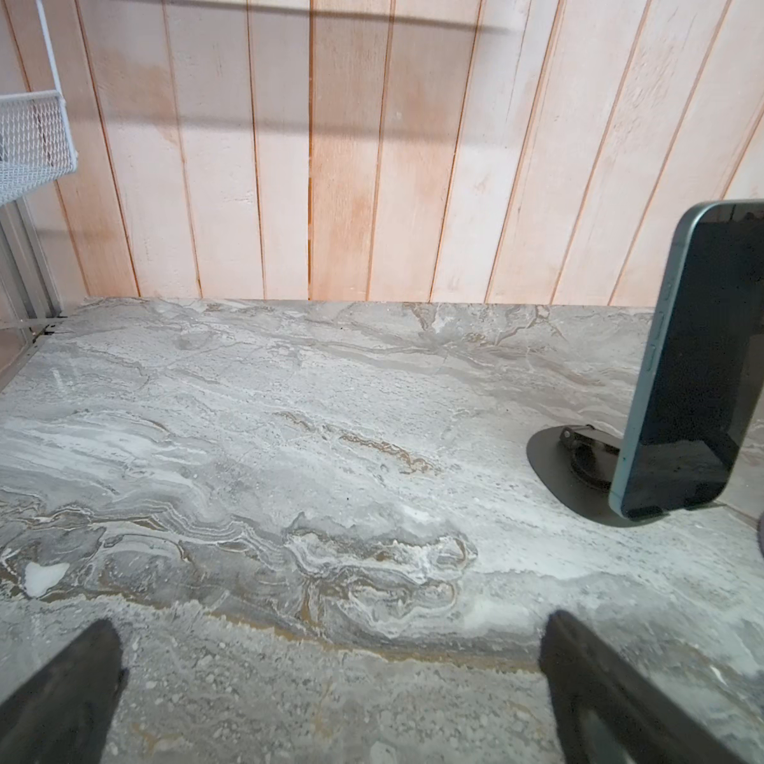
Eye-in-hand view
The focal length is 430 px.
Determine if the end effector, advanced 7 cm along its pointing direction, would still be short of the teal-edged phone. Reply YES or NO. YES.
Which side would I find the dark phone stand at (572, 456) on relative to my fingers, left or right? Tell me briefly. Right, I think.
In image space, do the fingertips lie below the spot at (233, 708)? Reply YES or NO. NO.
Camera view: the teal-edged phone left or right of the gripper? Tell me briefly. Right, I think.
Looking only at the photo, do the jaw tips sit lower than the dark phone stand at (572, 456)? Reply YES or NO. YES.
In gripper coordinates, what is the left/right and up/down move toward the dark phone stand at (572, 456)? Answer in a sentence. Move the gripper 16.8 cm right and 7.8 cm down.
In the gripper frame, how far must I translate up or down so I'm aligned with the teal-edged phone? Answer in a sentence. Offset is 1.2 cm up.
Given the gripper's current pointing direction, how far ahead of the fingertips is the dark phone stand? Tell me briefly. Around 18.0 cm forward.
